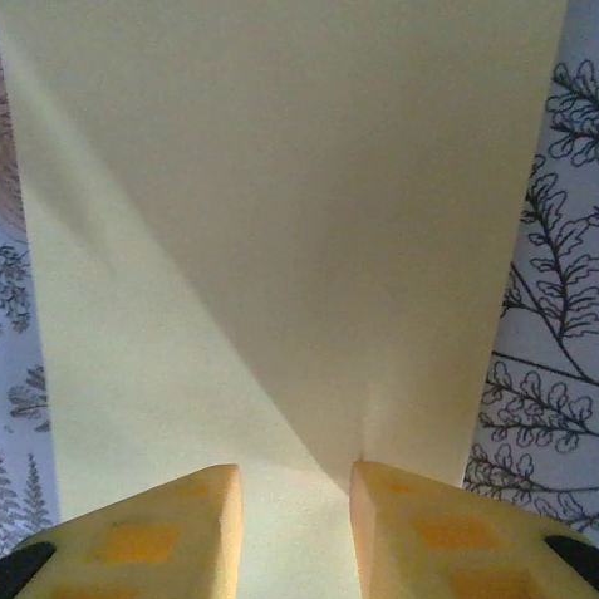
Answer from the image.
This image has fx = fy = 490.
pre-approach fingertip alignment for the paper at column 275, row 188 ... left by 0.4 cm / up by 5.4 cm
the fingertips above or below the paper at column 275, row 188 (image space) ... below
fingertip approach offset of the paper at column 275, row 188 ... 1.3 cm
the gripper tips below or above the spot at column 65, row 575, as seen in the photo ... above
